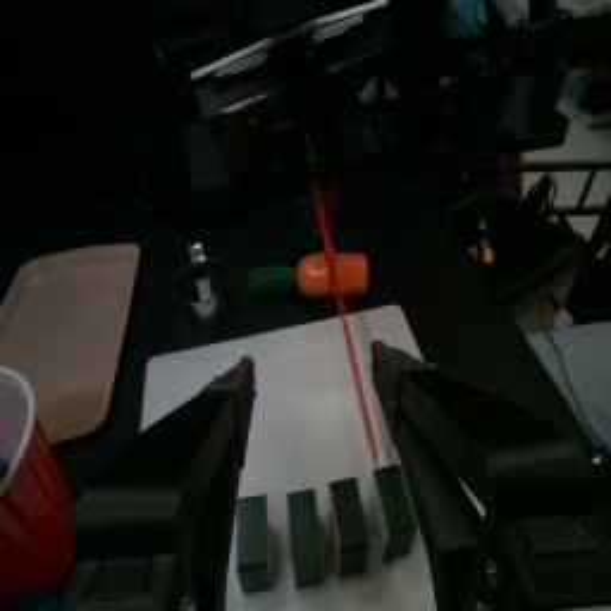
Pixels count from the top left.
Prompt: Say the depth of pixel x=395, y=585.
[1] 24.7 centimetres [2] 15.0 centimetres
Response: 1

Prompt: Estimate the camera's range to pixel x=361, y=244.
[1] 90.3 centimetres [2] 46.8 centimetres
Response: 2

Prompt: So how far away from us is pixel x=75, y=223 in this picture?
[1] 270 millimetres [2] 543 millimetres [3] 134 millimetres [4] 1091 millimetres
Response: 2

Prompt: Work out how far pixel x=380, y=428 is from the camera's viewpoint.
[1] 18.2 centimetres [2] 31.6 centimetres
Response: 2

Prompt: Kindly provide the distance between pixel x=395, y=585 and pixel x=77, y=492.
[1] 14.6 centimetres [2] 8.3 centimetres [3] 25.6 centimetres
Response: 3

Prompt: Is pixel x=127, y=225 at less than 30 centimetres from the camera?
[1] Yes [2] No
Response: 2

